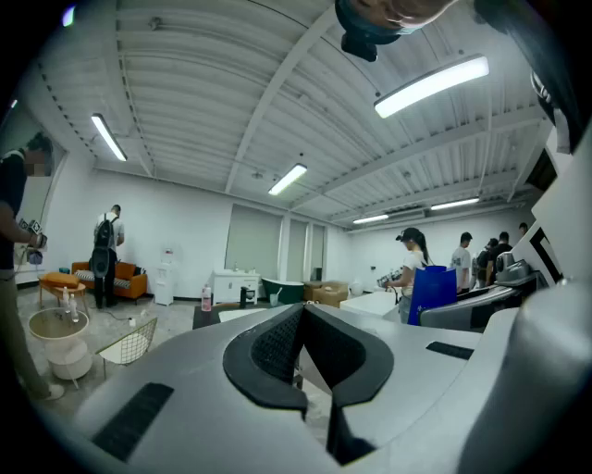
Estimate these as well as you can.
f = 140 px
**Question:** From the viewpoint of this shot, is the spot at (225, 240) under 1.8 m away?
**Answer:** No.

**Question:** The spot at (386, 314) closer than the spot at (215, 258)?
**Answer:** Yes.

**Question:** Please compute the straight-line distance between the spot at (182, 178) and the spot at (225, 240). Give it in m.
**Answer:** Looks like 1.80 m.

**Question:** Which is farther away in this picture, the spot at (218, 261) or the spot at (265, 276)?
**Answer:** The spot at (265, 276), I'd say.

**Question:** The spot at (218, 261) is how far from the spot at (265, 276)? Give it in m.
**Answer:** approx 1.29 m

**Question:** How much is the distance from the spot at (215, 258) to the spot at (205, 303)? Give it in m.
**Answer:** Straight line: 2.53 m.

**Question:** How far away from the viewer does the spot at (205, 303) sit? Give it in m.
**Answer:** I'd say 0.85 m.

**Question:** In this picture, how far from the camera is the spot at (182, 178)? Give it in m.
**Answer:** 2.54 m.

